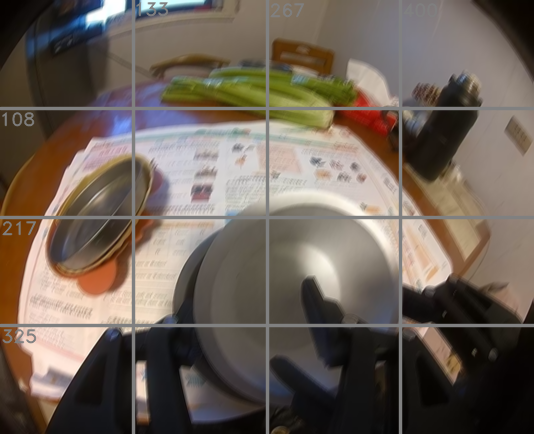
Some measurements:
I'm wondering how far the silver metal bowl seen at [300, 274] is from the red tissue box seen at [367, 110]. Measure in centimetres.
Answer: 49.4 cm
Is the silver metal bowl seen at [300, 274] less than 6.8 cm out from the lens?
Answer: no
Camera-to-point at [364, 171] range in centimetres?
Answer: 31.9 cm
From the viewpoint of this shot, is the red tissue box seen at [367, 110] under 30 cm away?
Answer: no
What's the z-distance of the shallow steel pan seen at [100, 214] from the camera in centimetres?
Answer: 17.6 cm
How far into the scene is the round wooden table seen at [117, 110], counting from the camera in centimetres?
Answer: 36.0 cm
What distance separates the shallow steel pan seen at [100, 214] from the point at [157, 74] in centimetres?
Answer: 132.5 cm
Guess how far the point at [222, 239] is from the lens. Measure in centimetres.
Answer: 8.7 cm
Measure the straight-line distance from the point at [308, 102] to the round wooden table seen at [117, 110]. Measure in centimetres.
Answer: 46.2 cm
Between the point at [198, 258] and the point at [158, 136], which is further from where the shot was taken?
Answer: the point at [158, 136]
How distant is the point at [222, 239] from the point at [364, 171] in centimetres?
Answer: 31.8 cm
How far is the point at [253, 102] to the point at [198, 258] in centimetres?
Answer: 34.0 cm
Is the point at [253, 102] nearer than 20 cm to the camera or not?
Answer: no
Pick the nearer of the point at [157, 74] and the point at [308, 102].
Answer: the point at [308, 102]
